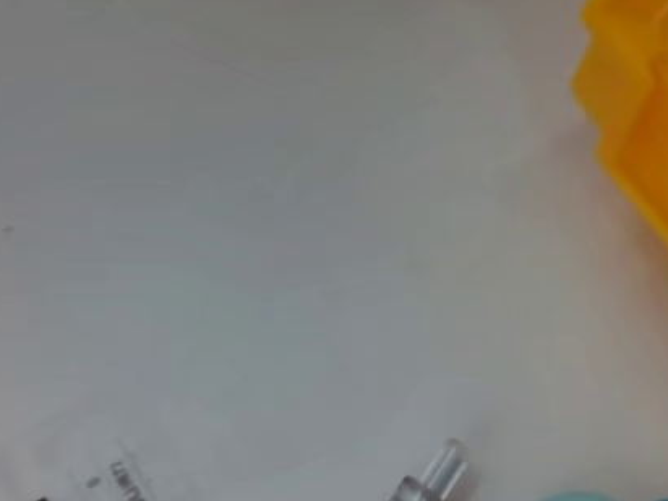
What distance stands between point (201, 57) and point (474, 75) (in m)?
0.06

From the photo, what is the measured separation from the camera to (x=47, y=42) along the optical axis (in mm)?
224

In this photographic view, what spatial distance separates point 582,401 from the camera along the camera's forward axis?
8.05 inches

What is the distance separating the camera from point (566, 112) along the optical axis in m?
0.22

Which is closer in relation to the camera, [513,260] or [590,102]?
[590,102]

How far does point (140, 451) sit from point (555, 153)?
11.0cm

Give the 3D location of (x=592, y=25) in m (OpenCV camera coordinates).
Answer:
(0.044, -0.038, 0.165)

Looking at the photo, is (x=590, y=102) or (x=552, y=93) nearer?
(x=590, y=102)

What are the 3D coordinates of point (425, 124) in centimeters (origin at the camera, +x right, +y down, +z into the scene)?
(2.1, -2.8, 22.1)

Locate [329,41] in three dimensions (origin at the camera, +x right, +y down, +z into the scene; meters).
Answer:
(-0.001, -0.048, 0.226)

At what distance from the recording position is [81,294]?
209mm

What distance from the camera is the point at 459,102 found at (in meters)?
0.22

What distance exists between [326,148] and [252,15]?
3.6cm

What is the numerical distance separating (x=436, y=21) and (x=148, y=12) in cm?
6.5

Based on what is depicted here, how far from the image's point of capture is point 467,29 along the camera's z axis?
22.7 centimetres

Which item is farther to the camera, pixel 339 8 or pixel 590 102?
pixel 339 8

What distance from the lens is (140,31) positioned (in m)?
0.23

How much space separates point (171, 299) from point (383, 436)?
0.174 feet

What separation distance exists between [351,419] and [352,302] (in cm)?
2.5

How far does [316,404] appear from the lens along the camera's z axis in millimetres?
203

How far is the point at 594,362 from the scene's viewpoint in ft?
0.68
